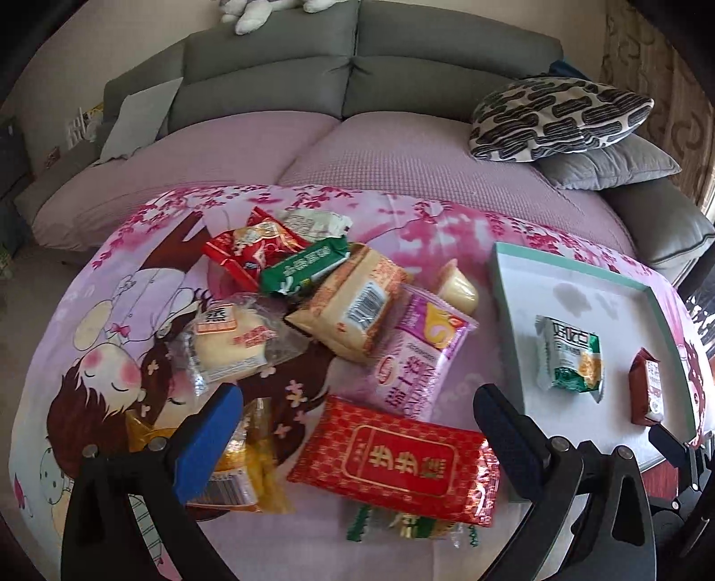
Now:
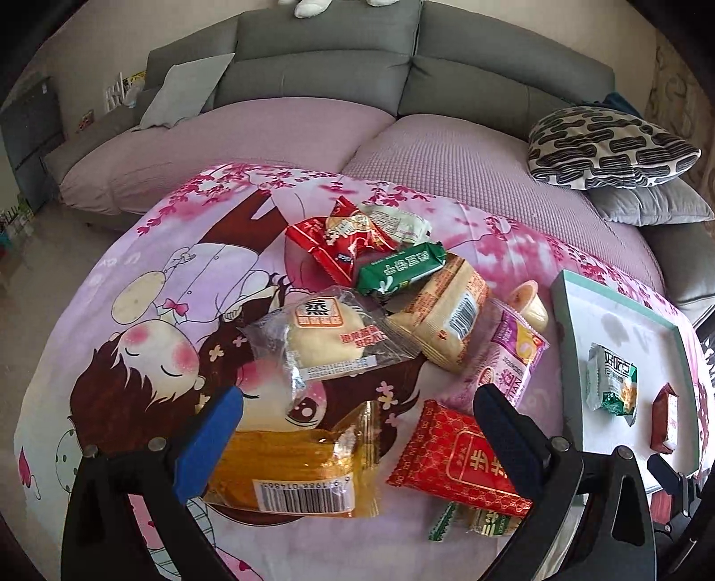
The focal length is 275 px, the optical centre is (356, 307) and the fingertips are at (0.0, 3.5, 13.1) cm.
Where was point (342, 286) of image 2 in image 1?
[248, 292]
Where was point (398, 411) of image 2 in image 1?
[307, 408]
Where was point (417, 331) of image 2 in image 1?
[317, 327]
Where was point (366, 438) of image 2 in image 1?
[261, 433]
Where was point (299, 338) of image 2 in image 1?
[199, 344]
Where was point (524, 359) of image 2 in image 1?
[436, 343]
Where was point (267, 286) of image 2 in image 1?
[192, 301]
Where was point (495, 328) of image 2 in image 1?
[401, 314]
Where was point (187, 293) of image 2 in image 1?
[128, 316]
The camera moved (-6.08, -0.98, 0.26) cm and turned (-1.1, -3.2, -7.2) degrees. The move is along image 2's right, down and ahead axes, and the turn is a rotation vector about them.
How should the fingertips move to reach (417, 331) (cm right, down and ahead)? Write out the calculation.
Match in image 1: (317, 327)
Lens distortion: small
Without the rotation = (317, 327) rotated by (1.1, 3.2, 7.2) degrees = (331, 318)
Parallax in x = 331 - 417 = -86 px
Pixels from centre = 331 - 356 = -25 px
Depth = (focal length · move right - pixels from centre · move ahead) / parallax = (275 · (-6.08) - (-25) · 0.26) / (-86) = (-1672 - (-6.5)) / (-86) = -1665.5 / (-86) = 19.4 cm
Right of the camera = (x - centre x) · depth / focal length = (417 - 356) · 19.4 / 275 = 4.3 cm
Down from the camera = (y - centre y) · depth / focal length = (331 - 307) · 19.4 / 275 = 1.7 cm
From the fingertips = (right, down, depth) - fingertips = (4.3, 1.7, 19.4) - (0.0, 3.5, 13.1) = (4.3, -1.8, 6.3) cm
Between the fingers? no
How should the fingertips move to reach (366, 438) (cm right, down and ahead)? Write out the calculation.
Match in image 1: (261, 433)
Lens distortion: too large to triangulate
Depth by eye ≈ 13.8 cm
Right of the camera ≈ 0.5 cm
Down from the camera ≈ 7.1 cm
From the fingertips = (right, down, depth) - fingertips = (0.5, 7.1, 13.8) - (0.0, 3.5, 13.1) = (0.5, 3.6, 0.7) cm
Between the fingers? no
